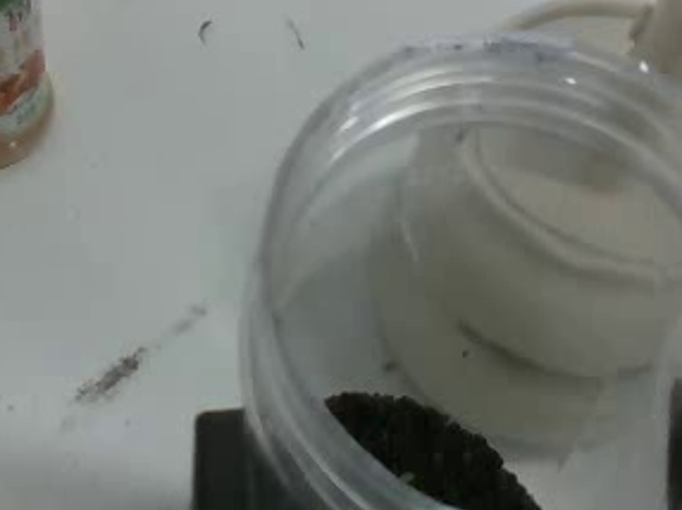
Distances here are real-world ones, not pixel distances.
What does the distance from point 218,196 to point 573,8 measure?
10.6 cm

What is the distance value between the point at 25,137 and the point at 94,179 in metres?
0.021

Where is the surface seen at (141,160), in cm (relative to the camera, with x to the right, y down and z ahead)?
(-5.2, -2.5, 37.3)

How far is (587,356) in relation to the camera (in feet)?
0.961

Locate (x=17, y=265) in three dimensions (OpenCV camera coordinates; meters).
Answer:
(-0.080, 0.003, 0.353)

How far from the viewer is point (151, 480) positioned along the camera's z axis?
1.082 feet

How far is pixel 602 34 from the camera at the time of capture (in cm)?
30.7

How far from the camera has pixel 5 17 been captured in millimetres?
320

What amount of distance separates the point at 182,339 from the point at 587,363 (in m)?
0.104

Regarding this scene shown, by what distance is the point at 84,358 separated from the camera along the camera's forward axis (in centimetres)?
34.3

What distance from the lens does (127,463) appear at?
331mm

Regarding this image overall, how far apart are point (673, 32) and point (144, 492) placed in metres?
0.156

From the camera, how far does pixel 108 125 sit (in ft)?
1.236

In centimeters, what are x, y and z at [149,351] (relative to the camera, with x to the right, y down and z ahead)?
(-4.6, 2.3, 34.6)

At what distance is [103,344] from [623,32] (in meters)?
0.139

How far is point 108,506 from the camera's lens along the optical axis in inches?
12.82

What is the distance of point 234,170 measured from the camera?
0.376 meters
